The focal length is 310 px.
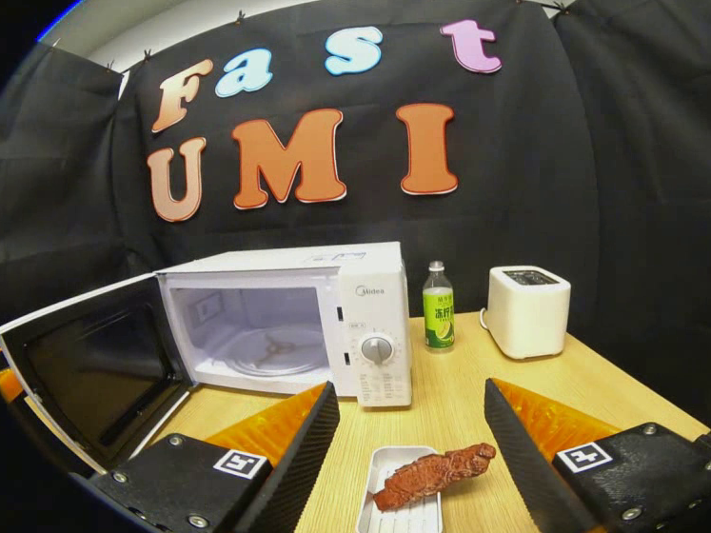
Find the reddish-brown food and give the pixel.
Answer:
[433, 475]

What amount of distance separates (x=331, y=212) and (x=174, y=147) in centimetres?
64.1

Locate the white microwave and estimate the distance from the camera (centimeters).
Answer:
(326, 320), 41.4 centimeters

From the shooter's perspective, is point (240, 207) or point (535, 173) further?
point (240, 207)

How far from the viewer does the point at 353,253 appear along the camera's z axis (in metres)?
0.50

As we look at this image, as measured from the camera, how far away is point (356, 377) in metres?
0.39

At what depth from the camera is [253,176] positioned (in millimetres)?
839

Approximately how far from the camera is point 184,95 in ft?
2.64

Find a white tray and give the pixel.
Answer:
(403, 522)

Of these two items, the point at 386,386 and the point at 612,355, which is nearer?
the point at 386,386

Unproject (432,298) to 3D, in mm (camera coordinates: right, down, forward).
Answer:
(146, 71, 566)

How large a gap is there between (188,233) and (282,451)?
98.8 centimetres

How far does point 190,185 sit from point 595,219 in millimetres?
1297

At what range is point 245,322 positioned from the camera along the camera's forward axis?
69.7 centimetres

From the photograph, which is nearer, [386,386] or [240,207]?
[386,386]

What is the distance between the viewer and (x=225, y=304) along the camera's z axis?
659 mm

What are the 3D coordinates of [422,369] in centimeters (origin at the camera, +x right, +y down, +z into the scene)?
(11.5, 21.5, 51.5)

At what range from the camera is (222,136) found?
0.83 m

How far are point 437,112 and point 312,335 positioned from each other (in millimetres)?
737

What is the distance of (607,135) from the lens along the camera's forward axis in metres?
0.59
